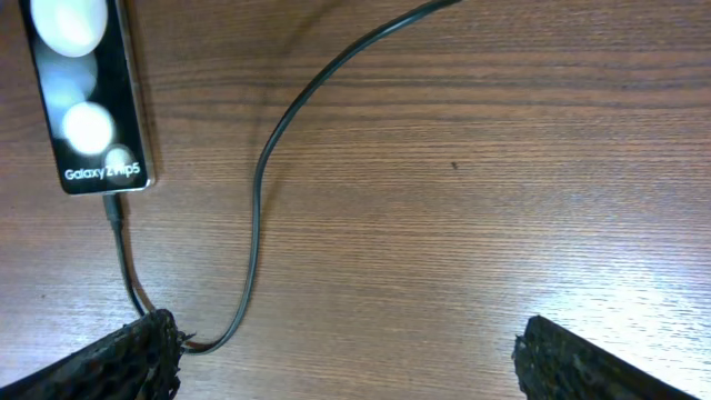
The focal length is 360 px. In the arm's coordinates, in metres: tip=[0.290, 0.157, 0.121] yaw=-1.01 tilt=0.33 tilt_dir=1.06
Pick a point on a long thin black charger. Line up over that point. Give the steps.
Long thin black charger: at (411, 17)
Going straight down, the gripper lands at: (387, 227)
Gap right in the picture ≈ 0.011 m
Gap up in the picture ≈ 0.117 m
Picture right, in the arm's axes = (cos(yaw), sin(yaw)) = (cos(-1.01), sin(-1.01)) = (0.532, -0.847)
Picture up, in the arm's axes = (-sin(yaw), cos(yaw)) = (0.847, 0.532)
Move = gap right * picture right + gap up * picture up = 0.011 * (0.532, -0.847) + 0.117 * (0.847, 0.532) = (0.105, 0.053) m
New position = tip + move = (0.290, 0.157) + (0.105, 0.053) = (0.395, 0.210) m
Distance to move = sqrt(0.105^2 + 0.053^2) = 0.118 m
Lined up to begin with (within 0.02 m)? 0.118 >= 0.02, so no
